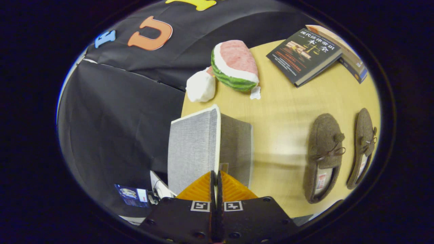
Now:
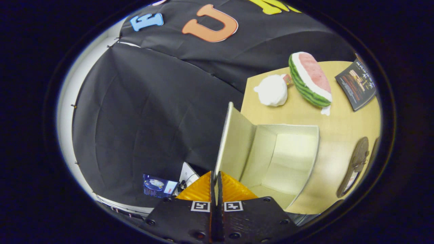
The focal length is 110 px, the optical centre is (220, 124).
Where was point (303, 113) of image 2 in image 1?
[233, 103]
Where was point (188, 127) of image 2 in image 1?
[143, 136]
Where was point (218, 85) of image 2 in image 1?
[165, 90]
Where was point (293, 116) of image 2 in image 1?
[223, 108]
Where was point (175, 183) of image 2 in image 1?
[144, 191]
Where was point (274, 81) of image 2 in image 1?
[198, 77]
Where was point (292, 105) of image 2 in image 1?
[221, 96]
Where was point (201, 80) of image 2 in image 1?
[148, 88]
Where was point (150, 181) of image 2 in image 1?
[121, 190]
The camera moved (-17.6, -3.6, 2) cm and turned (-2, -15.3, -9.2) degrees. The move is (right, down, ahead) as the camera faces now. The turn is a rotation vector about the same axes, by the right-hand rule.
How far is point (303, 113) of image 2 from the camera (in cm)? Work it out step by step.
In image 1: (233, 103)
Lens distortion: too large to triangulate
Depth by eye ≈ 35.3 cm
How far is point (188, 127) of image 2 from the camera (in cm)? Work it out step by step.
In image 1: (143, 136)
Lens distortion: too large to triangulate
Depth by eye ≈ 90.9 cm
